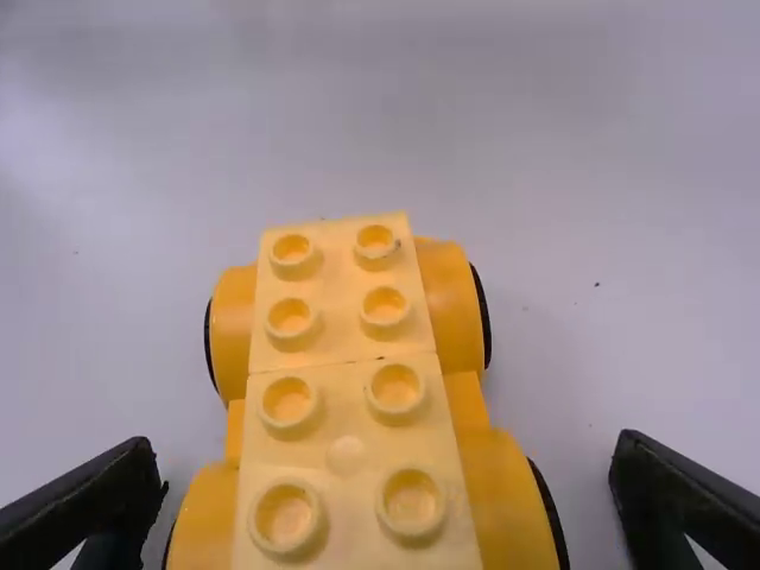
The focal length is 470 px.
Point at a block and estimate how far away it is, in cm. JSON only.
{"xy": [339, 284], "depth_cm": 8.8}
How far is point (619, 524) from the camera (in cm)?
9.1
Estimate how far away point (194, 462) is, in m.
0.11
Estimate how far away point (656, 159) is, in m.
0.16
